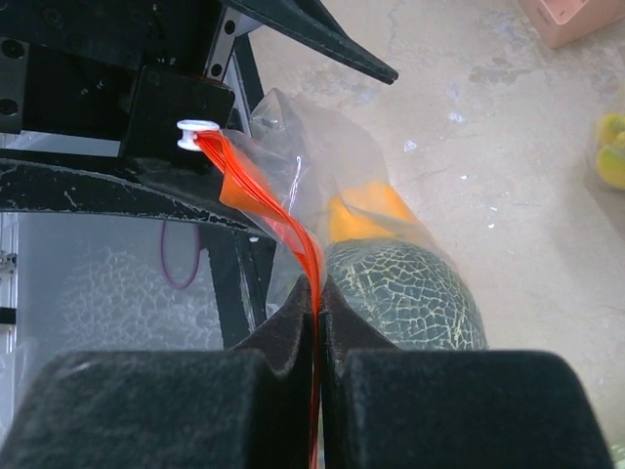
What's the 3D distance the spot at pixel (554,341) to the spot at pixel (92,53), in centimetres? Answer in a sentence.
The 3D distance between the spot at pixel (554,341) and the spot at pixel (92,53) comes to 46.3 cm.
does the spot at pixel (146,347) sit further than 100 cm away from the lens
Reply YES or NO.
NO
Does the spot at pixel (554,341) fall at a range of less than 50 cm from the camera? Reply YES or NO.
YES
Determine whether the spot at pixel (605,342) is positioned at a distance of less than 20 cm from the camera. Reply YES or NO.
NO
